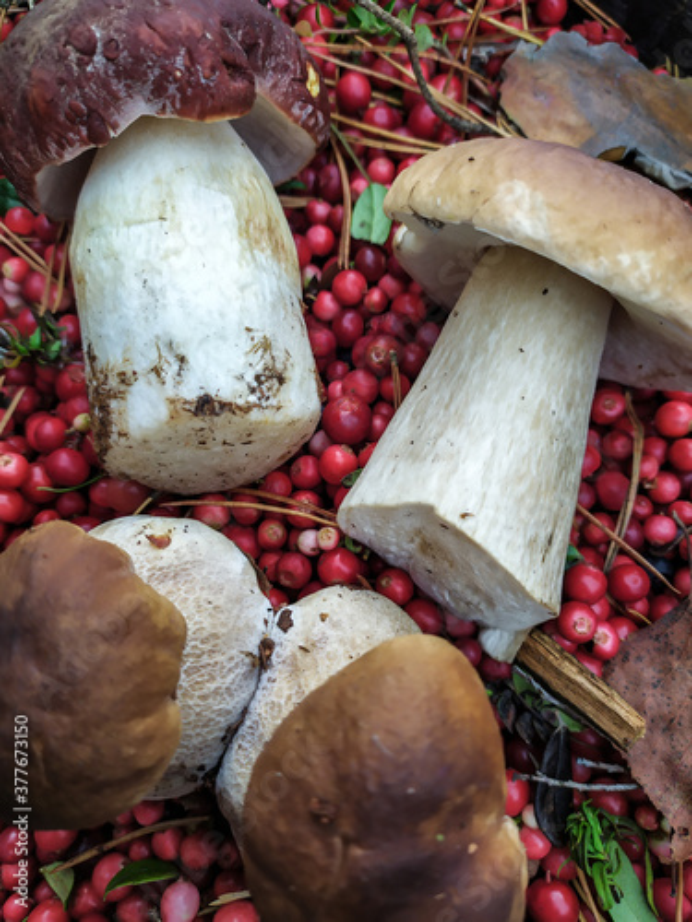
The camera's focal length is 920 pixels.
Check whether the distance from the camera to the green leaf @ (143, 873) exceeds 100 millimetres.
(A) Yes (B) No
A

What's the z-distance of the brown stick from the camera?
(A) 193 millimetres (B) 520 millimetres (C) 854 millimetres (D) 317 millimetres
A

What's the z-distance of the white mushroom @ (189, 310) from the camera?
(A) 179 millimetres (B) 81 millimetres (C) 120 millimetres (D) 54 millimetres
A

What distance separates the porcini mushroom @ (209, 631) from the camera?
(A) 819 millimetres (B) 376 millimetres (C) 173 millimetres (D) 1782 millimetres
C

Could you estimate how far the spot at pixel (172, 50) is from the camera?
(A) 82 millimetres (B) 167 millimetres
B

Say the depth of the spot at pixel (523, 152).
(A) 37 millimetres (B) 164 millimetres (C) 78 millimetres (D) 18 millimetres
B

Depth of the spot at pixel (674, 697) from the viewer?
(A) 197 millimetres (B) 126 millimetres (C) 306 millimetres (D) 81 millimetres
A

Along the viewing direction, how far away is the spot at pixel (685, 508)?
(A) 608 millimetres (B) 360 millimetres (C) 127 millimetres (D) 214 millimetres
D

